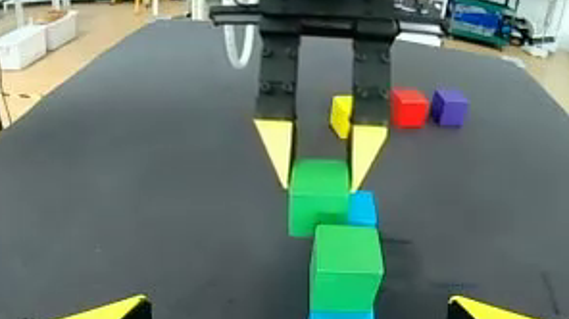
Do you know how wide the green cube at (346, 260) is?
Roughly 31 mm
Q: distance between the red cube at (410, 108) and the green cube at (346, 260)?
Roughly 261 mm
